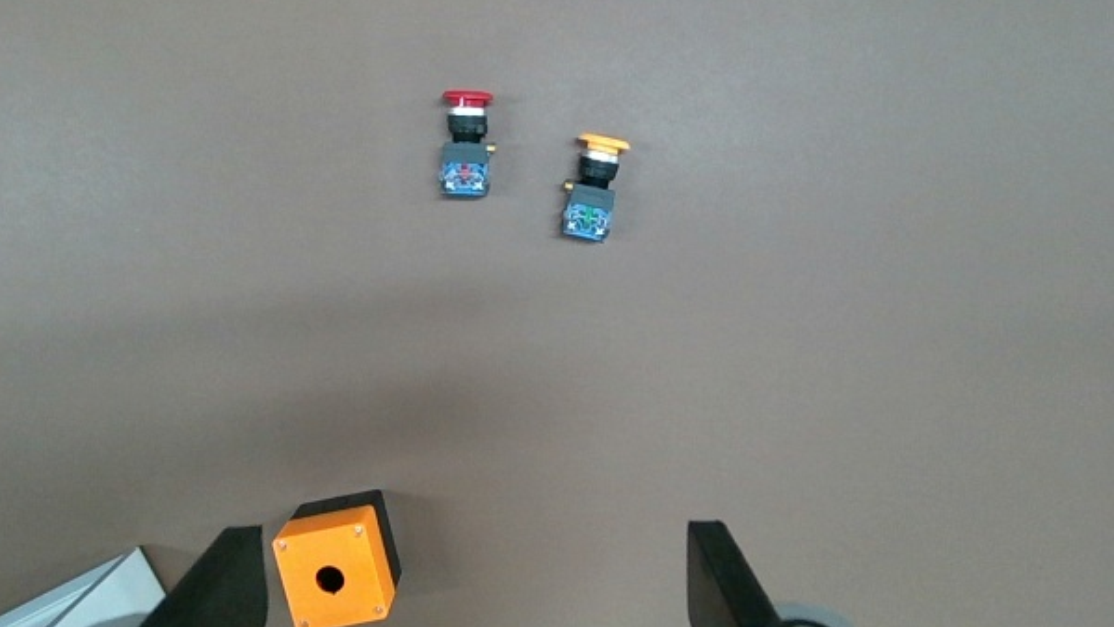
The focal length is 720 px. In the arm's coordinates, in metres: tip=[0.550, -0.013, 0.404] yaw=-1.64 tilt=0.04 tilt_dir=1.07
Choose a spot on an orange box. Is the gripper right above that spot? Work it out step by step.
Orange box: pixel (335, 549)
Spot straight below the gripper: (526, 299)
Offset right in the image ~ -0.142 m
Offset up in the image ~ -0.177 m
Image right, in the arm's axes = (cos(yaw), sin(yaw)) = (cos(-1.64), sin(-1.64)) = (-0.069, -0.998)
Image up, in the arm's axes = (-sin(yaw), cos(yaw)) = (0.998, -0.069)
Move = offset right * image right + offset up * image up = -0.142 * (-0.069, -0.998) + (-0.177) * (0.998, -0.069) = (-0.167, 0.154) m
Target = tip + move = (0.550, -0.013) + (-0.167, 0.154) = (0.383, 0.141) m
Length of the move = sqrt((-0.167)**2 + 0.154**2) = 0.227 m
Lined up (within 0.02 m)? 0.227 >= 0.02, so no
